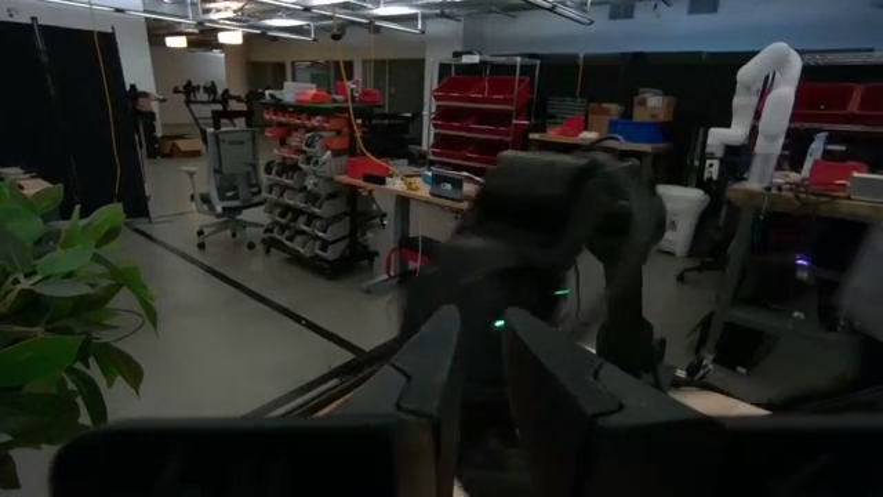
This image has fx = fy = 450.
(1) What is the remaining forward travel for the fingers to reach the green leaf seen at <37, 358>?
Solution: roughly 93 millimeters
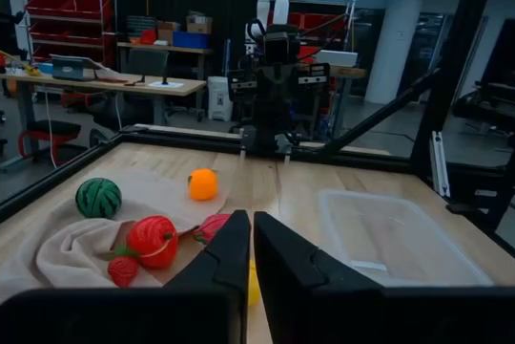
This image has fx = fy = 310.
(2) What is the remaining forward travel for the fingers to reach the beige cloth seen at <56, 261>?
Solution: roughly 179 millimeters
